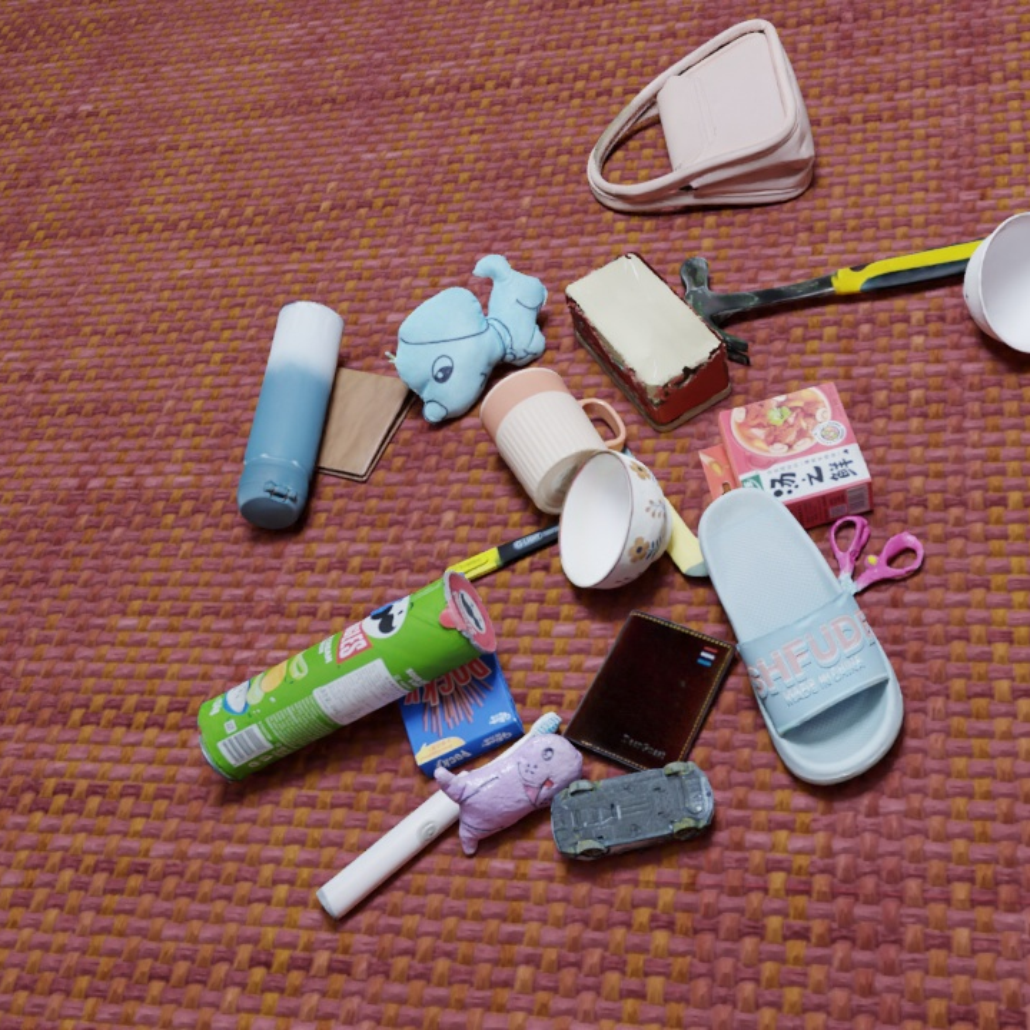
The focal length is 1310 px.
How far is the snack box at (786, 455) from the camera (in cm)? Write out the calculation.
Opposite edges: (708, 488), (860, 447)
True size parallel to the image plane ≈ 13.1 cm
Size in the image = √((860 − 708)² + (488 − 447)²) = 157 px
Depth = focal length × true size / size in the image = 1310 × 13.1 / 157 = 109.3 cm
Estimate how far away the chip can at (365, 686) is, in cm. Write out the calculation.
Opposite edges: (201, 746), (482, 605)
True size parallel to the image plane ≈ 24.6 cm
Size in the image = √((482 − 201)² + (746 − 605)²) = 314 px
Depth = focal length × true size / size in the image = 1310 × 24.6 / 314 = 102.6 cm
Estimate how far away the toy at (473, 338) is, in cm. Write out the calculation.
Opposite edges: (407, 387), (542, 284)
True size parallel to the image plane ≈ 15.8 cm
Size in the image = √((542 − 407)² + (387 − 284)²) = 170 px
Depth = focal length × true size / size in the image = 1310 × 15.8 / 170 = 121.8 cm
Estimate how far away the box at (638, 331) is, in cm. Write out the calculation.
Opposite edges: (593, 270), (708, 408)
True size parallel to the image plane ≈ 16.3 cm
Size in the image = √((708 − 593)² + (408 − 270)²) = 180 px
Depth = focal length × true size / size in the image = 1310 × 16.3 / 180 = 118.6 cm
